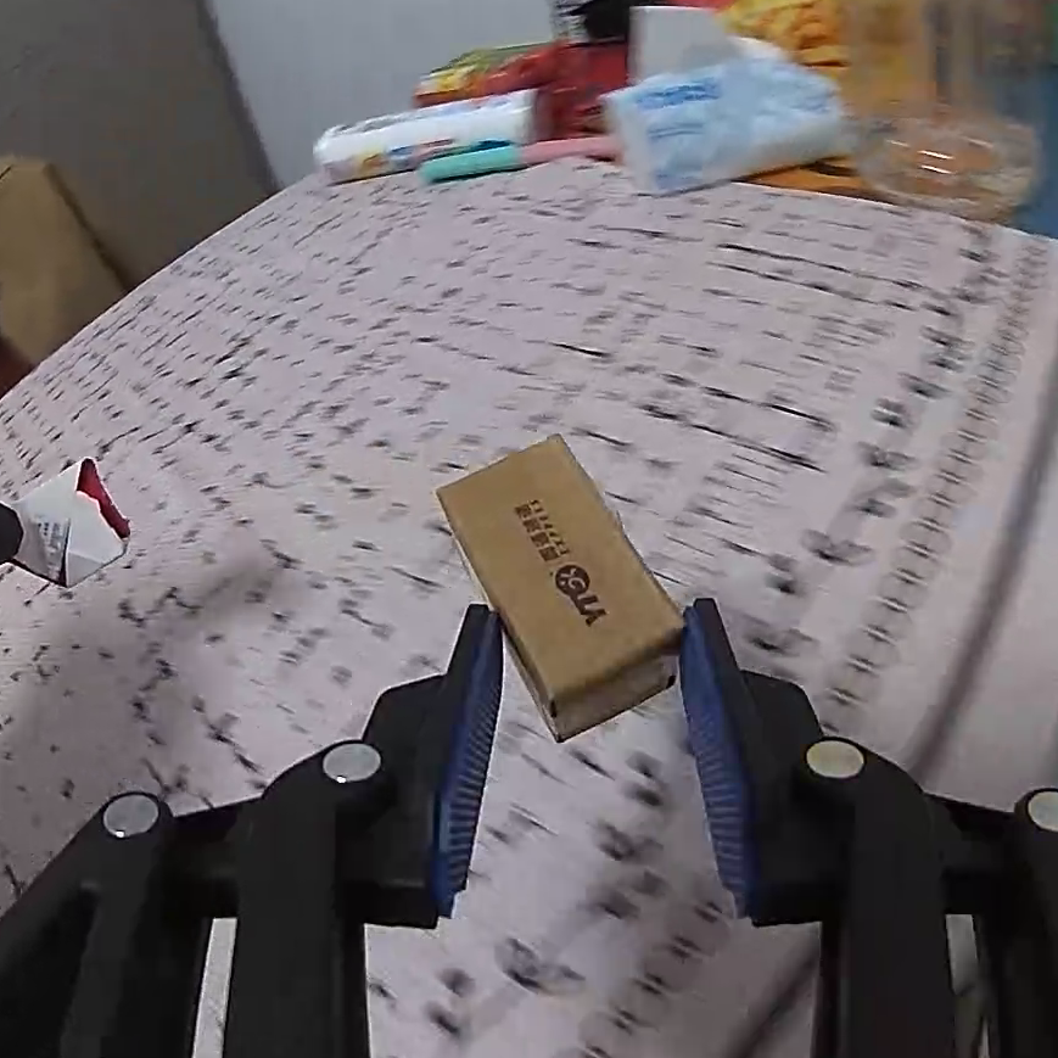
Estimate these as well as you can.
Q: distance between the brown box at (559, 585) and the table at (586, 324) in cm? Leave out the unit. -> 24.5
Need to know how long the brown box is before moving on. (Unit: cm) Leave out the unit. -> 5.2
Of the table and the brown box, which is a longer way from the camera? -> table
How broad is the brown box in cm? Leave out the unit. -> 2.6
